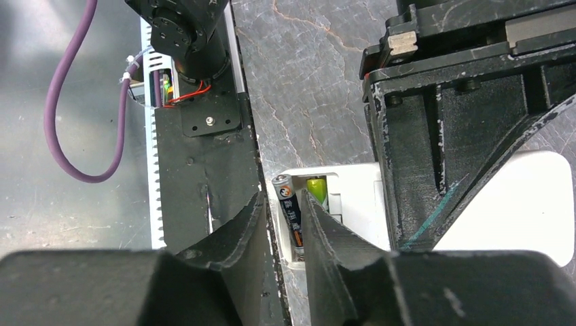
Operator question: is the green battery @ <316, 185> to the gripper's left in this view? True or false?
False.
